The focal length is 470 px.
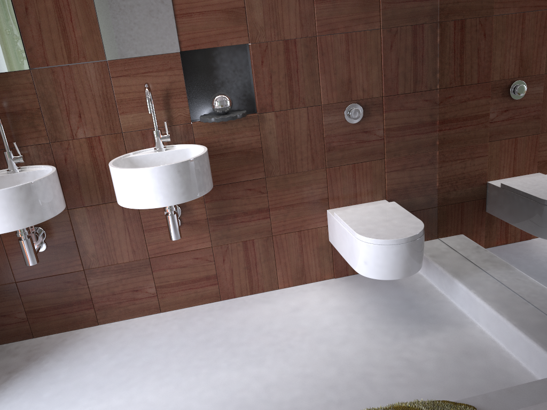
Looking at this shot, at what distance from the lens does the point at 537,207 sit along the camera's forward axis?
6.02 feet

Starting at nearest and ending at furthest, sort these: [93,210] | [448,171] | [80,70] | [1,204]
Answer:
[1,204] → [80,70] → [93,210] → [448,171]

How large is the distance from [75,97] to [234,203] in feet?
2.84

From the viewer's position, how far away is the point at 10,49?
6.45ft

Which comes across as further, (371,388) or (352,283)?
(352,283)

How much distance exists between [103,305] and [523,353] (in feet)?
6.26

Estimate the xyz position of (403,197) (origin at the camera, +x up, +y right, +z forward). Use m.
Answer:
(0.04, 0.70, 2.54)

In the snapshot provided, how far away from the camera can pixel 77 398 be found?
1918 millimetres

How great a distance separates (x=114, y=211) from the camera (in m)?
2.26

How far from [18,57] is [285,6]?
116 cm

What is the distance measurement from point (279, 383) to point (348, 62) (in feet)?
4.86

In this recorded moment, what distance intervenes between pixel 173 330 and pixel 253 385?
23.7 inches

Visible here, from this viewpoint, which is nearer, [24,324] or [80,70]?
[80,70]

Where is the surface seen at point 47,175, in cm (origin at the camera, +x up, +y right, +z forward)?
(12, -90, 189)

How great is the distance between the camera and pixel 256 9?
2113mm

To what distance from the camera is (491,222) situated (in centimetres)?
214

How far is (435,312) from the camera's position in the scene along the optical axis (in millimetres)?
2217

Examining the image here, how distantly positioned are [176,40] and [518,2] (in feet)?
4.51

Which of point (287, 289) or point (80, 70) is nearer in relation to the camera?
point (80, 70)

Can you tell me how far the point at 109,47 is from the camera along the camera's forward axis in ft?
6.69

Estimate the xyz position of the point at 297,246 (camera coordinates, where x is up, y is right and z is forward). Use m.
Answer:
(-0.22, 0.13, 2.51)

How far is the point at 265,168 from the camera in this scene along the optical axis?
235cm

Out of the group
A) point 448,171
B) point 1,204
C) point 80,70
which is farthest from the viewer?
point 448,171
